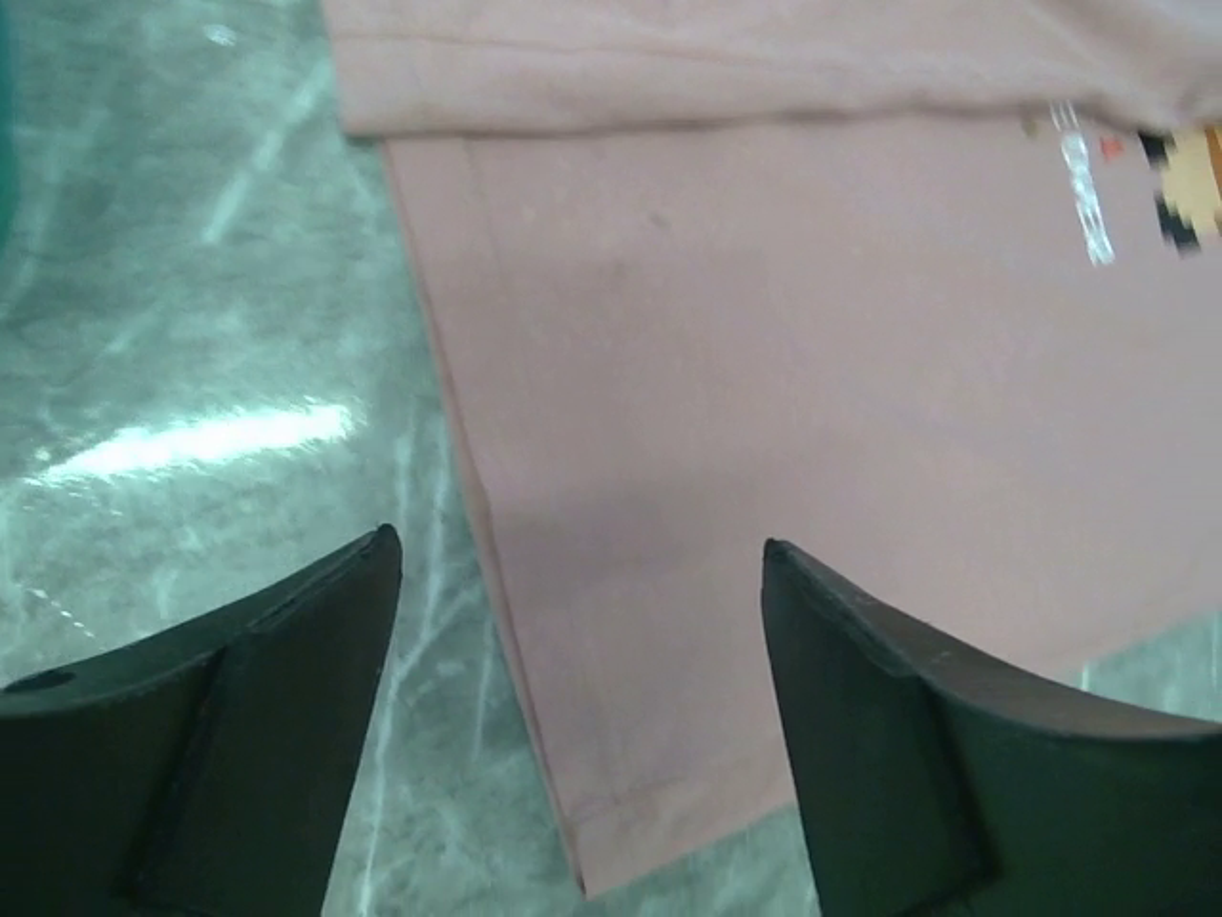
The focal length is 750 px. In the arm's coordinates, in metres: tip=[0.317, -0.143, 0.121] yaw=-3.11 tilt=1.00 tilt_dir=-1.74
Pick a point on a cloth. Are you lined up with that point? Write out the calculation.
Cloth: pixel (905, 344)
Spot straight below the gripper: (497, 543)
Offset right in the image ≈ 0.161 m
Offset up in the image ≈ 0.079 m
Image right, in the arm's axes = (cos(yaw), sin(yaw)) = (cos(-3.11), sin(-3.11)) = (-1.000, -0.032)
Image up, in the arm's axes = (-sin(yaw), cos(yaw)) = (0.032, -1.000)
Move = offset right · image right + offset up · image up = 0.161 · (-1.000, -0.032) + 0.079 · (0.032, -1.000) = (-0.158, -0.084) m
Goal = tip + move = (0.317, -0.143) + (-0.158, -0.084) = (0.159, -0.227) m
Distance to move = √((-0.158)² + (-0.084)²) = 0.179 m
Lined up (within 0.02 m)? 0.179 ≥ 0.02, so no
